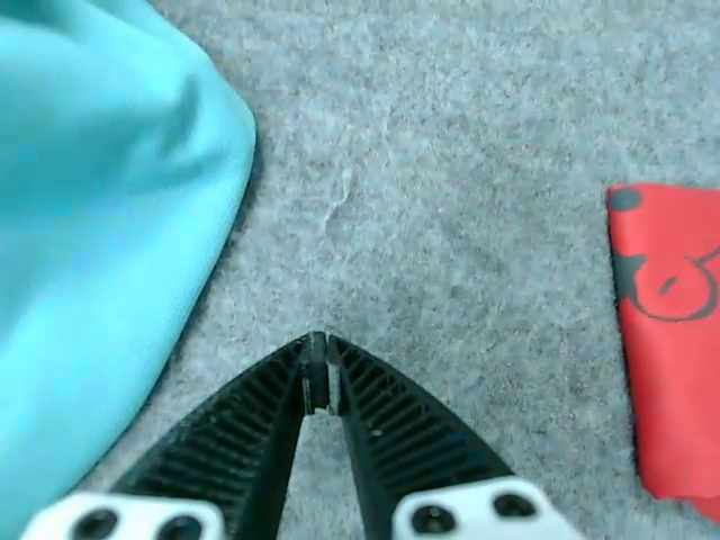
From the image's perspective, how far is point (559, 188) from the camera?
0.611 ft

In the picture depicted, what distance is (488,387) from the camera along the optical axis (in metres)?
0.17

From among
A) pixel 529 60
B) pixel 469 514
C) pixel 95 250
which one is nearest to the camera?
pixel 469 514

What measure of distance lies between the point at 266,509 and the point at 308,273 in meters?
0.09

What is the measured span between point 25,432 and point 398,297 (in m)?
0.12

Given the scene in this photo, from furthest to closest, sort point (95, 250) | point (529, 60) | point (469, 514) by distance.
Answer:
1. point (529, 60)
2. point (95, 250)
3. point (469, 514)

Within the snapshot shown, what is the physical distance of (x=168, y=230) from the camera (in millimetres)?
158

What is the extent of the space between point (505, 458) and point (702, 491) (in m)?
0.07

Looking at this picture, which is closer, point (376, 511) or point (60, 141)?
point (376, 511)

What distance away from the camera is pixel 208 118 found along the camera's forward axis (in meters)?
0.17

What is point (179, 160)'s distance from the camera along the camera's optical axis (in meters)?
0.16

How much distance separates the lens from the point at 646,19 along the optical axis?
0.681 feet

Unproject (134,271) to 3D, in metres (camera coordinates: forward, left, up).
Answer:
(0.154, 0.064, -0.002)

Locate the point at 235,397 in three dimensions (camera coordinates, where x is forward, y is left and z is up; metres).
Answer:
(0.103, 0.022, -0.027)

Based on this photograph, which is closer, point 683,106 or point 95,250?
point 95,250

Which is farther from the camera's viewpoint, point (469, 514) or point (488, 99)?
point (488, 99)

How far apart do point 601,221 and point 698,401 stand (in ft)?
0.23

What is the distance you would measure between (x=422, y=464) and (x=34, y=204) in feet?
0.44

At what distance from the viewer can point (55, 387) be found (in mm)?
145

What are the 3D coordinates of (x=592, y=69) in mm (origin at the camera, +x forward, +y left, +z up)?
(198, -94, 75)

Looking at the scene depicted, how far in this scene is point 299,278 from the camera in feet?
0.54

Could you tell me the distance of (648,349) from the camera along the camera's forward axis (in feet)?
0.58

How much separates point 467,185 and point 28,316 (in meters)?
0.14
